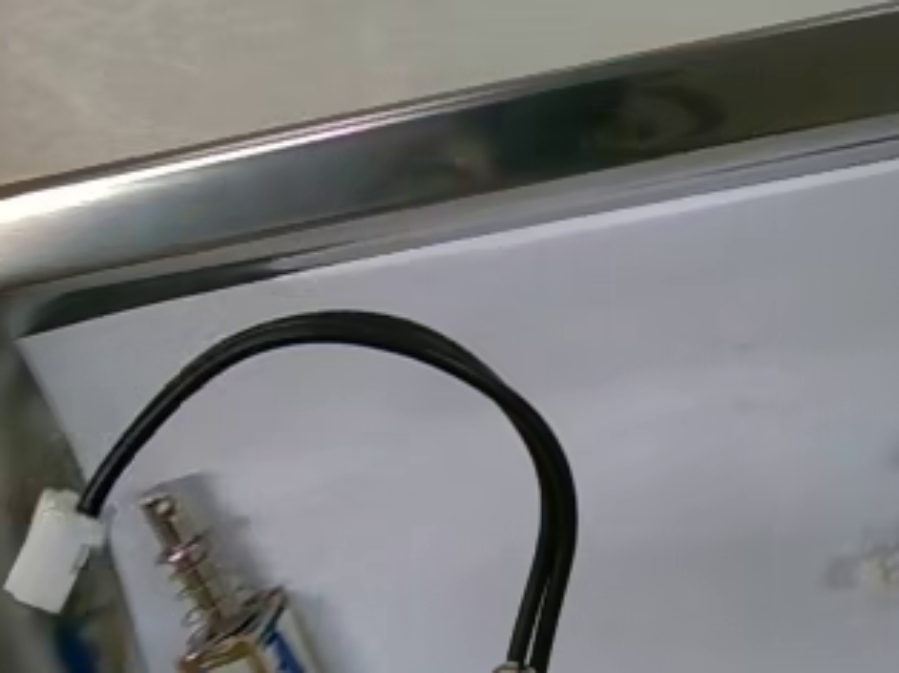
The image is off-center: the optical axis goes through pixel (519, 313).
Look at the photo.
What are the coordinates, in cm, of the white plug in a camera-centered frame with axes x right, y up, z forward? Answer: (-6.7, -3.4, 15.9)
